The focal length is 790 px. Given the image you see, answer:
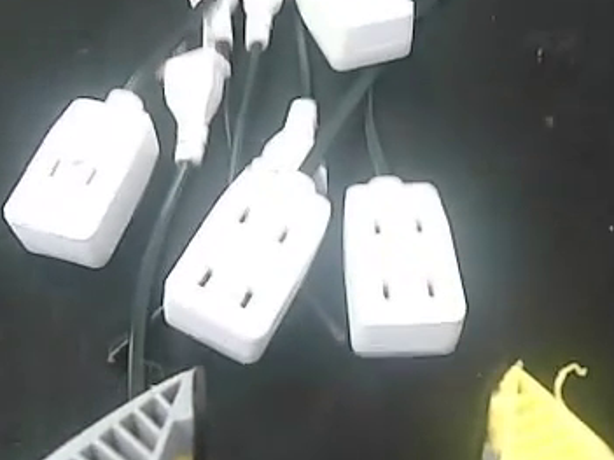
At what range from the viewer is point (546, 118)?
0.912 ft

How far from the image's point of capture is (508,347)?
0.227m

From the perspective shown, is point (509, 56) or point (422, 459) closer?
point (422, 459)

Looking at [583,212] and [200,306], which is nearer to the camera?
[200,306]

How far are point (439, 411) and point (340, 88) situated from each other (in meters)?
0.121

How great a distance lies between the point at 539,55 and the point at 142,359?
181 millimetres

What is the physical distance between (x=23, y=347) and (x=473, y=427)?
0.128 metres

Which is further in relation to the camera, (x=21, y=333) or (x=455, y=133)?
(x=455, y=133)

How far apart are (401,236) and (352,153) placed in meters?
0.051

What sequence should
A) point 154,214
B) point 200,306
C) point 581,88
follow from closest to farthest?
1. point 200,306
2. point 154,214
3. point 581,88

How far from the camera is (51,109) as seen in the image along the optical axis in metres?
0.279

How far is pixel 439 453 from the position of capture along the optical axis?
0.209 meters

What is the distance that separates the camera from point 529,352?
0.743 feet

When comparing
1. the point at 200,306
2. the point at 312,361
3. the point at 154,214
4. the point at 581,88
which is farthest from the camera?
the point at 581,88

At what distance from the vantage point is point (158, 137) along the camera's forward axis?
0.875 feet

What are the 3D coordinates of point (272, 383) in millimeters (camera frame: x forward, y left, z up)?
(220, 10, -43)

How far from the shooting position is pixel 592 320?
0.233 meters

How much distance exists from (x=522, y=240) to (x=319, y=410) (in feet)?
0.277

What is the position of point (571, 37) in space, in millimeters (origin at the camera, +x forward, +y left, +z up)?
(302, -98, 71)

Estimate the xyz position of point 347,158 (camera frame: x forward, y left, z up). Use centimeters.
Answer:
(26.3, -1.3, 2.4)

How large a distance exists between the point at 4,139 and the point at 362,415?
15.5 centimetres

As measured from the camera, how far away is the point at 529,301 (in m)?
0.236

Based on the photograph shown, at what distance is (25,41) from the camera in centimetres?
29.9
